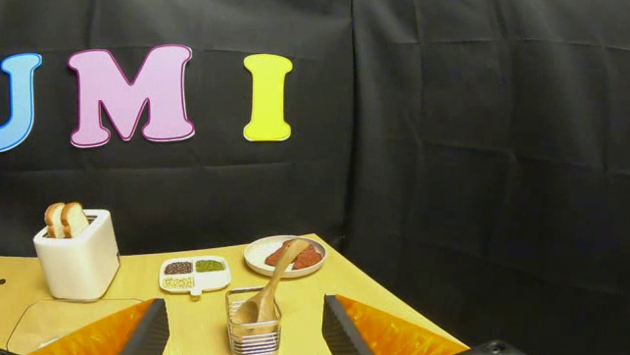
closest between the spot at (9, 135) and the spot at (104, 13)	the spot at (9, 135)
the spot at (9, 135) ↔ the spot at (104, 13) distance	48.2 centimetres
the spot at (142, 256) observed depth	71.5 centimetres
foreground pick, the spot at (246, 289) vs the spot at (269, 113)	the spot at (246, 289)
